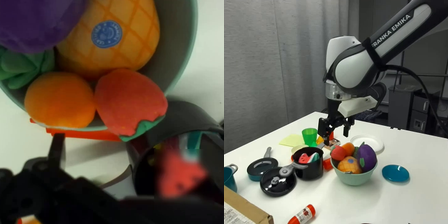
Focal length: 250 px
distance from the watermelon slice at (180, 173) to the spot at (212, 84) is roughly 11.3 centimeters
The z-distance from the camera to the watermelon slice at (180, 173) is 28.6 centimeters.
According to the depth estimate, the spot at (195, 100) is 32.0 centimeters from the camera.
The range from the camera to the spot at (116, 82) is 18.4 centimeters.
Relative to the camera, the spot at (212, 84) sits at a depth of 31.3 centimeters.
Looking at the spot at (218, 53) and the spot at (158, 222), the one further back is the spot at (218, 53).
